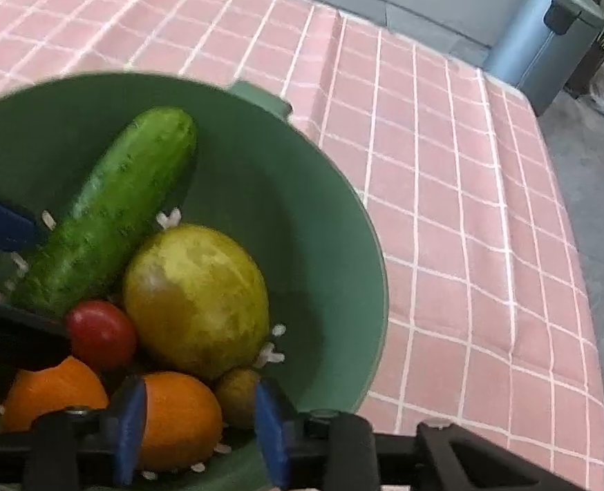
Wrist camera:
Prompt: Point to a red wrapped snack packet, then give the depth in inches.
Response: Not in the image.

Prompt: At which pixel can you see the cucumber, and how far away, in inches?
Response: (113, 206), 8 inches

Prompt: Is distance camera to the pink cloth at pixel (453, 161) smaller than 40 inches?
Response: Yes.

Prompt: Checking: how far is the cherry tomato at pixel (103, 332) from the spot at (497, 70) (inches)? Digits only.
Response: 60

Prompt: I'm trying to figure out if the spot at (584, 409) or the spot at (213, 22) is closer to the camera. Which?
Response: spot at (584, 409)

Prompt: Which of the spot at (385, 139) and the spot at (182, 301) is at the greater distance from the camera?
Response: spot at (385, 139)

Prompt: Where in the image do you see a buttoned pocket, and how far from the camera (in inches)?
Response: Buttoned pocket not found.

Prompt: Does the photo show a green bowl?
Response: Yes.

